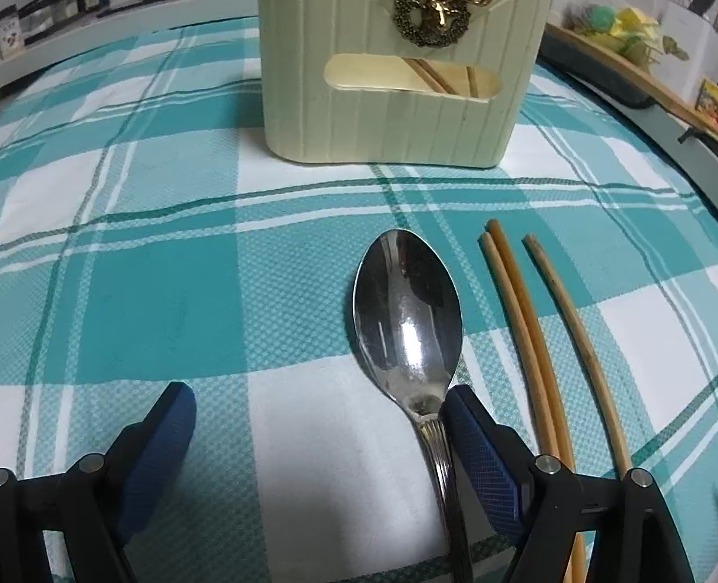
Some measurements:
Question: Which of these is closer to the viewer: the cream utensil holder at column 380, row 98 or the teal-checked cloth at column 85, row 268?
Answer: The teal-checked cloth.

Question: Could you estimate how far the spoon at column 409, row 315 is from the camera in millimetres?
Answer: 124 mm.

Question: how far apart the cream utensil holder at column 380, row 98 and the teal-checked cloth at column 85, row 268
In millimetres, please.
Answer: 168 mm.

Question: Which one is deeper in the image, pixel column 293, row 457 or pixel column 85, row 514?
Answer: Pixel column 293, row 457.

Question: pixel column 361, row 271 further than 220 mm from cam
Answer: No.

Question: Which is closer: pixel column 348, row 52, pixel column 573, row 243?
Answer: Pixel column 348, row 52.

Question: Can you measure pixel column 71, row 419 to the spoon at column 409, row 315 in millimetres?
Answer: 128 mm.

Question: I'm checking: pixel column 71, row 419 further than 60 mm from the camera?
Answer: Yes.

